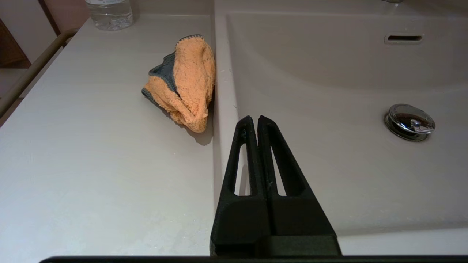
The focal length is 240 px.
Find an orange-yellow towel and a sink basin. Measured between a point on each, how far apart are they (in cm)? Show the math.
Orange-yellow towel: pixel (185, 84), depth ≈ 22.0 cm
Sink basin: pixel (329, 91), depth ≈ 39.4 cm
Offset in the image plane ≈ 20.5 cm
Depth offset = 39.4 - 22.0 = 17.4 cm
Distance = √(offset in the image plane² + depth offset²) = √(20.5² + 17.4²) = 26.9 cm
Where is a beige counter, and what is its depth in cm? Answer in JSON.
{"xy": [91, 164], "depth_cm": 22.6}
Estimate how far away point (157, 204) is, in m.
0.202
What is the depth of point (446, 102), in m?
0.381
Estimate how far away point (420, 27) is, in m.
0.362
